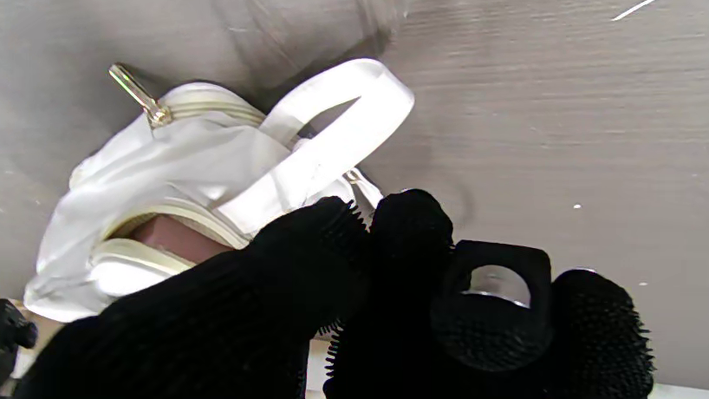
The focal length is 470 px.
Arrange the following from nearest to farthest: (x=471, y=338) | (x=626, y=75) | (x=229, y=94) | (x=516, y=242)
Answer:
(x=471, y=338) → (x=626, y=75) → (x=229, y=94) → (x=516, y=242)

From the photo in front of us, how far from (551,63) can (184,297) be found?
201 mm

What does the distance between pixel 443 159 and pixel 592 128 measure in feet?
0.27

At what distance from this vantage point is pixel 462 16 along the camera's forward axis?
0.677 ft

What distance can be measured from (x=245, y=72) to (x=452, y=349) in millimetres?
209

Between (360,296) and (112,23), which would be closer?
(360,296)

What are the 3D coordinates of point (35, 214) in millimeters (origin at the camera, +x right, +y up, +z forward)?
(-364, -17, 522)

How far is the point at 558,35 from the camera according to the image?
8.06 inches

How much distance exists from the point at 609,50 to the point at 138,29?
0.22m

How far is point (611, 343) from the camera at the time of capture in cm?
9.6

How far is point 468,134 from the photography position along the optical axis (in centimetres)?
26.9

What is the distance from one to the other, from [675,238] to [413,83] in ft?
0.69

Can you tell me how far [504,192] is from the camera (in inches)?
12.25

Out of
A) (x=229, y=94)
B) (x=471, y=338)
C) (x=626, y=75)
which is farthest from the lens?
(x=229, y=94)

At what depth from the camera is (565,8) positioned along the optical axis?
0.19m

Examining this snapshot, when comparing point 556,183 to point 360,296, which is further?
point 556,183

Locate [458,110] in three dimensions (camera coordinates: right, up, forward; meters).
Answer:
(0.054, 0.046, 0.254)

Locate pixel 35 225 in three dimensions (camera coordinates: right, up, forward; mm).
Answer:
(-383, -31, 552)

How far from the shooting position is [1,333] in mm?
278

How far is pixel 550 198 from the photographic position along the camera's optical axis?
0.30 meters

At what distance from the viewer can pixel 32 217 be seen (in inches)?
20.84

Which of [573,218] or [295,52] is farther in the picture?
[573,218]

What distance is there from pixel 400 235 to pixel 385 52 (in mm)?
148
